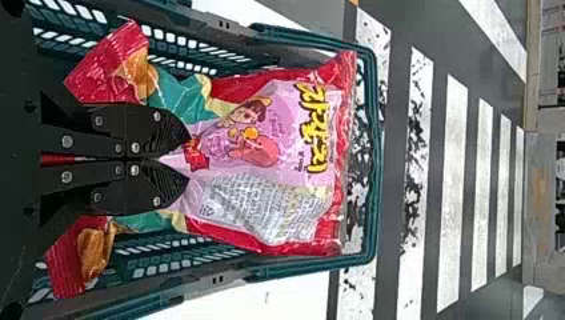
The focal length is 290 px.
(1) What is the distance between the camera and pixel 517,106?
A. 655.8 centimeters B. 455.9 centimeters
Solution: B. 455.9 centimeters
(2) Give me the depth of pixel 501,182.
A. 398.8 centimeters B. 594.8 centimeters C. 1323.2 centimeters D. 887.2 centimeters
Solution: A. 398.8 centimeters
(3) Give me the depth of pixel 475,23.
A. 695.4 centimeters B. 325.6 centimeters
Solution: B. 325.6 centimeters
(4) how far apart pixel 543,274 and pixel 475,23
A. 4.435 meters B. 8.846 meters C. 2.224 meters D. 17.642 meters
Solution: A. 4.435 meters
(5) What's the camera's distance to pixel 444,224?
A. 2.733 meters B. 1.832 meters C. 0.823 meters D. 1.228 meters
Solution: A. 2.733 meters
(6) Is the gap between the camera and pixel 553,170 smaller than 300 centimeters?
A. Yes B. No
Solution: B. No
